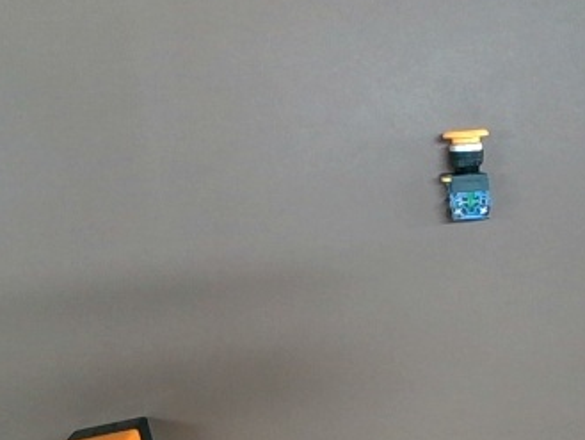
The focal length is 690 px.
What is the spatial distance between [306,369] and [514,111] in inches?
11.76

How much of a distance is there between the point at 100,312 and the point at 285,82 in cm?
26.6

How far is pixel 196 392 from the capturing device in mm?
640

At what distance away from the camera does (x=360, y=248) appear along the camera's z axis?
0.619 m

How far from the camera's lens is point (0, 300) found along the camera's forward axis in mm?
643

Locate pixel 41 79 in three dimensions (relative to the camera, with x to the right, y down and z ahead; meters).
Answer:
(-0.218, -0.122, 0.623)

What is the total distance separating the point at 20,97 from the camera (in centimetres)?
62.6

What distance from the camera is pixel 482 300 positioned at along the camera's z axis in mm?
616

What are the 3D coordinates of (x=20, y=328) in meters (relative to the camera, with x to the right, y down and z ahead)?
(-0.248, 0.100, 0.644)

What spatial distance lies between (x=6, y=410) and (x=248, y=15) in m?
0.423

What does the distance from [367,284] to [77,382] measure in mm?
283

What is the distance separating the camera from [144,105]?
24.40 inches

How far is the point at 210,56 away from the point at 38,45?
0.150 metres

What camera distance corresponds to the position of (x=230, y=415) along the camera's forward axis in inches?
25.19

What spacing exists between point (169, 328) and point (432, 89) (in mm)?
319

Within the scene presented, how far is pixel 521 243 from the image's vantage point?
0.609 metres

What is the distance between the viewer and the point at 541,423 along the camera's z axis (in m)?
0.623

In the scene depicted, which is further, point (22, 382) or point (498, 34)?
point (22, 382)

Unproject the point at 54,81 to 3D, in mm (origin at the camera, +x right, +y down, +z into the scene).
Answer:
(-207, -121, 623)

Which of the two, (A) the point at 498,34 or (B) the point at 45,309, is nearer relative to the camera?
(A) the point at 498,34

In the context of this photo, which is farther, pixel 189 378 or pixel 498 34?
pixel 189 378
